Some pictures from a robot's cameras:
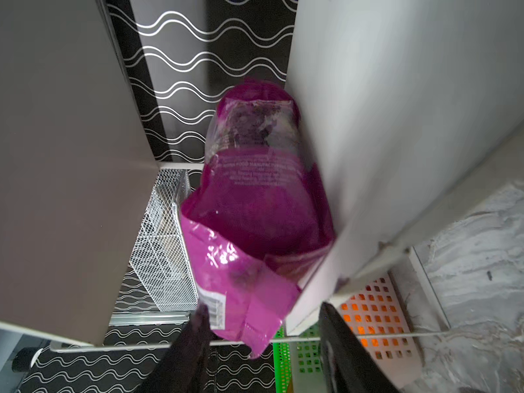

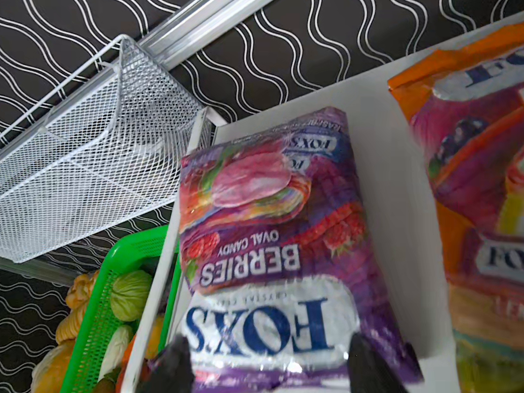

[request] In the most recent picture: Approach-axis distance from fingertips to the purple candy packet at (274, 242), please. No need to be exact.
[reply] ~2 in
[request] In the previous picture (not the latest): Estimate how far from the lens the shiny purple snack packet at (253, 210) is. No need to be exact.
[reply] ~4 in
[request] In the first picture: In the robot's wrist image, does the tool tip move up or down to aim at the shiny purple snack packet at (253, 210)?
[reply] up
